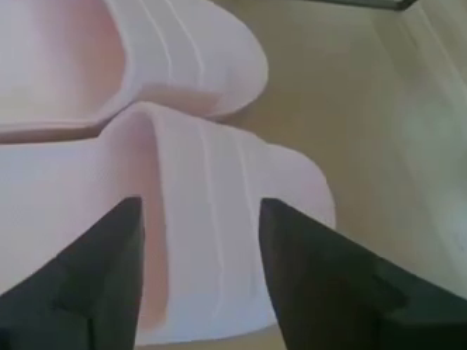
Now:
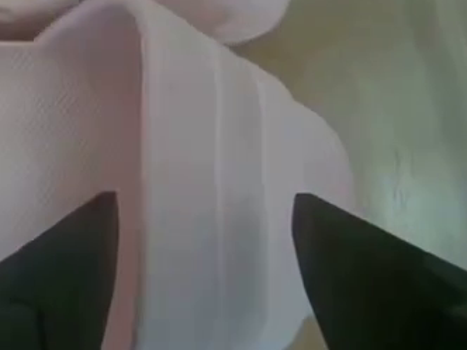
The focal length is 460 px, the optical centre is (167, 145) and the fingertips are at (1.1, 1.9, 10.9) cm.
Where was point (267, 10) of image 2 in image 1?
[252, 86]
